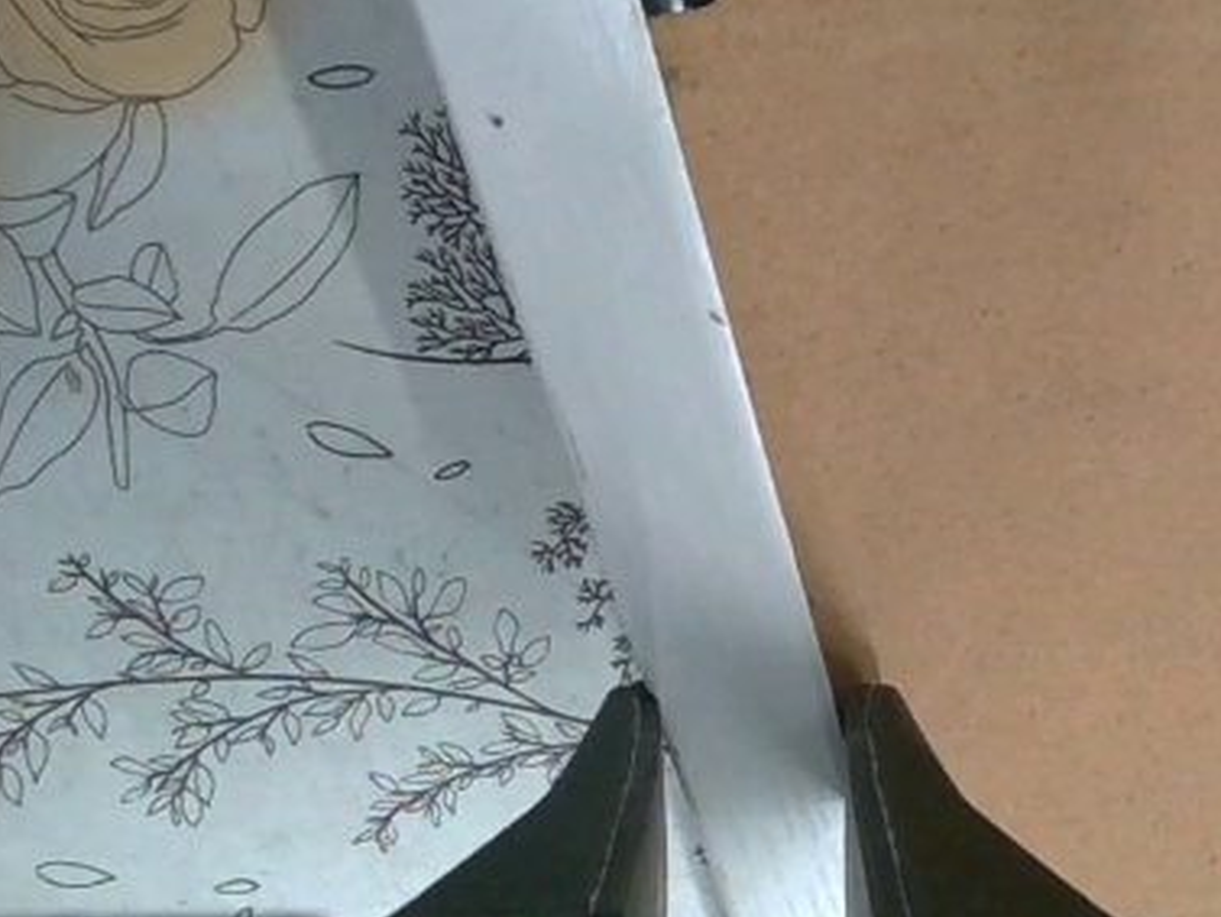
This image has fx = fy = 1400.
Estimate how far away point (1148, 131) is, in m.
0.153
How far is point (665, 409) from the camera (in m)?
0.150
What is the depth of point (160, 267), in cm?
13.7
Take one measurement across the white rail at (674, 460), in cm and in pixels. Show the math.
Physical span ≈ 2.0 cm
Edges: (585, 491), (760, 432)
Span in pixels = √((760 - 585)² + (491 - 432)²) = 185 px
